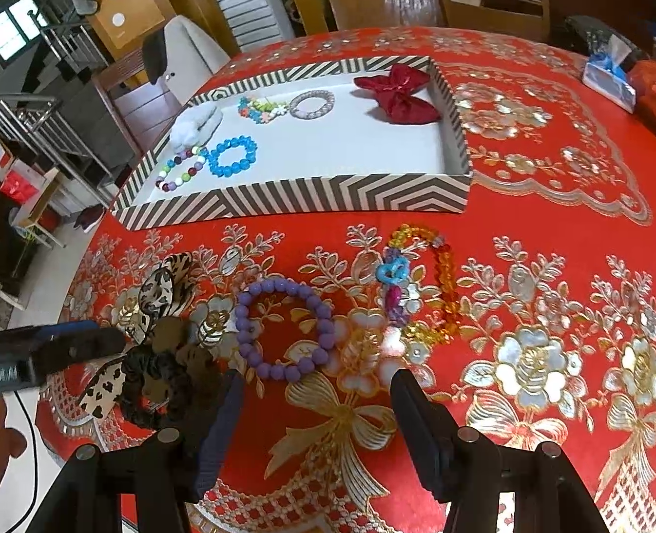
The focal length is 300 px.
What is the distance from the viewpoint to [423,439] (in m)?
0.076

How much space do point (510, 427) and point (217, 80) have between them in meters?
0.661

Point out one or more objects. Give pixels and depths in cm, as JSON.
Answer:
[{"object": "table", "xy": [553, 225], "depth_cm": 17.8}, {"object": "dark ruffled scrunchie", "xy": [163, 382], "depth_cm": 15.1}]

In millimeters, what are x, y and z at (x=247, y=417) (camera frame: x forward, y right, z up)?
(157, -47, -88)

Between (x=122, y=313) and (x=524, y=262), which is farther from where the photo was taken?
(x=122, y=313)

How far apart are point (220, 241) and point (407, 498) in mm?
225

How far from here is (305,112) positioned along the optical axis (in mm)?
299

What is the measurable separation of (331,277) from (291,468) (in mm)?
119

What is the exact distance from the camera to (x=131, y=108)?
0.777 m

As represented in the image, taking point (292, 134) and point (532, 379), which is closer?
point (532, 379)

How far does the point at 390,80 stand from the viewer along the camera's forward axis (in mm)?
280

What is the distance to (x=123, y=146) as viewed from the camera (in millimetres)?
1871

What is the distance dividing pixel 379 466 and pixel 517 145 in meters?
0.285

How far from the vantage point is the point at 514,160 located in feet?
0.714

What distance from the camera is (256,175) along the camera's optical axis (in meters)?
0.266

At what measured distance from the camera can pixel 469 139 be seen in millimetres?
241

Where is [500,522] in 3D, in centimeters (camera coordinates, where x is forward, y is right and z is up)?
(9.5, 9.6, -13.1)
